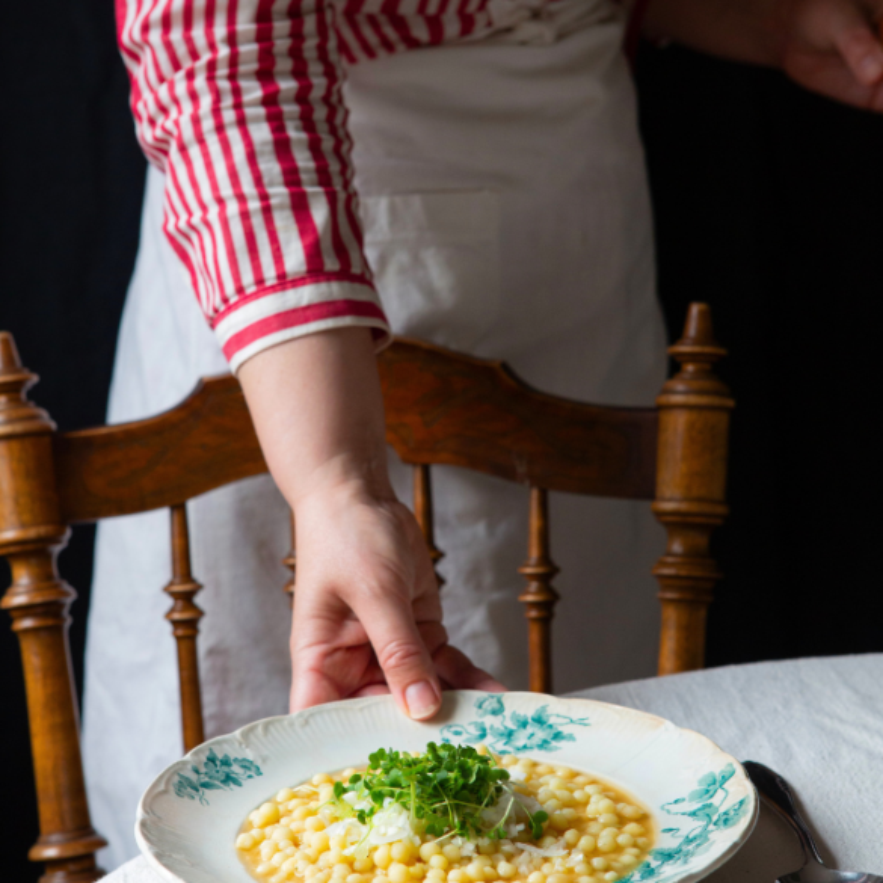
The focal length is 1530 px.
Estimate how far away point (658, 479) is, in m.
1.03
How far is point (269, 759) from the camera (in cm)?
75.6
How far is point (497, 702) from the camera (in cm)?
79.6
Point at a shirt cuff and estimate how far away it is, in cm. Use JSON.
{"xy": [298, 314], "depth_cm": 87.9}
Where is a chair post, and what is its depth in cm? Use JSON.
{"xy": [692, 491], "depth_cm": 101.3}
